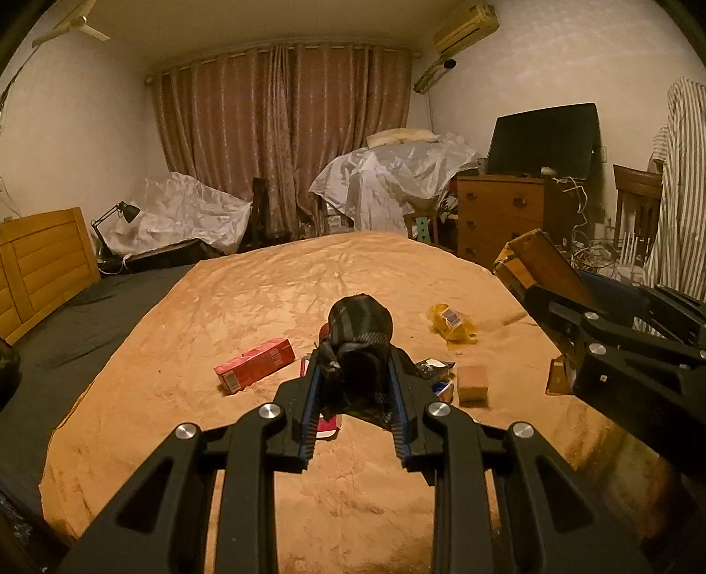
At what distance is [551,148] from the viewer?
113.9cm

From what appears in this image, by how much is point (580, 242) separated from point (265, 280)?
1399mm

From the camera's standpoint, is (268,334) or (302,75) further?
(302,75)

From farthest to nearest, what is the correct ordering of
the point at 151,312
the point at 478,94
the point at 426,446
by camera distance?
the point at 478,94, the point at 151,312, the point at 426,446

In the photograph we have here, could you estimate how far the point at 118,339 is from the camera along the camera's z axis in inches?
22.18

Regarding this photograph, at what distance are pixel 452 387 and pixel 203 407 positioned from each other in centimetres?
36.7

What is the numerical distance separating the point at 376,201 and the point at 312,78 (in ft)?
4.909

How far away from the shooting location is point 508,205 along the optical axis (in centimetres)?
128.4

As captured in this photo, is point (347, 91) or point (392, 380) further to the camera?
point (347, 91)

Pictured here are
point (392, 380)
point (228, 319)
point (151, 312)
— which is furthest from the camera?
point (151, 312)

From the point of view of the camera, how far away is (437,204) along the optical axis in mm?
2017

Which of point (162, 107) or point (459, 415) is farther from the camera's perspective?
point (162, 107)

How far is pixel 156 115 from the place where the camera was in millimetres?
1820

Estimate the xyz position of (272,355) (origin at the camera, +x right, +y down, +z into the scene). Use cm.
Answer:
(-13.0, 11.1, 42.8)

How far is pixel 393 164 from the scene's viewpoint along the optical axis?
6.511ft

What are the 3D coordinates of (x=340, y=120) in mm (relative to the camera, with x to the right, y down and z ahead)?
(-126, -1603, 2342)

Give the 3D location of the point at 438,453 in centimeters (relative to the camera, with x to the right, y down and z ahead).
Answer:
(2.3, 4.5, 6.3)

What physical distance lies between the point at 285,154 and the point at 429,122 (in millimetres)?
1556

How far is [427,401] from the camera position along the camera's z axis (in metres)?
0.082

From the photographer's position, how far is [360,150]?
2.289 m

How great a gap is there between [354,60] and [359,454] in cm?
311.1

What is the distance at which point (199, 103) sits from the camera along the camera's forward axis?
1.910m

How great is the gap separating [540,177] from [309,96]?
2159 mm
